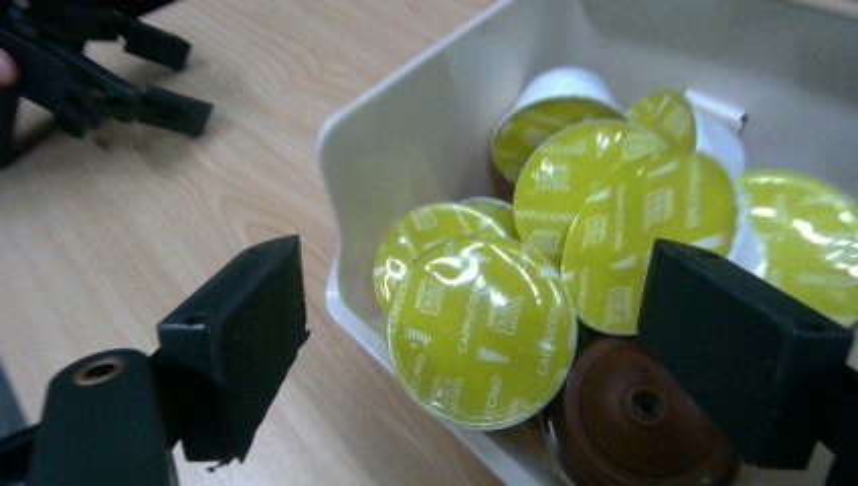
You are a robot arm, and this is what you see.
Query: If the photo is trimmed a little at a time from the top, which of the brown capsule at (634, 416) or the yellow foil-lidded capsule at (482, 329) gets cut off first?
(A) the brown capsule
(B) the yellow foil-lidded capsule
Result: B
Query: If the brown capsule at (634, 416) were pushed toward the left edge of the photo, would it get horizontally farther from the yellow foil-lidded capsule at (482, 329)?
(A) no
(B) yes
Result: A
Query: Scanning the photo bottom row first and moving up, which gets encountered earlier, the brown capsule at (634, 416) or the yellow foil-lidded capsule at (482, 329)?
(A) the brown capsule
(B) the yellow foil-lidded capsule
Result: A
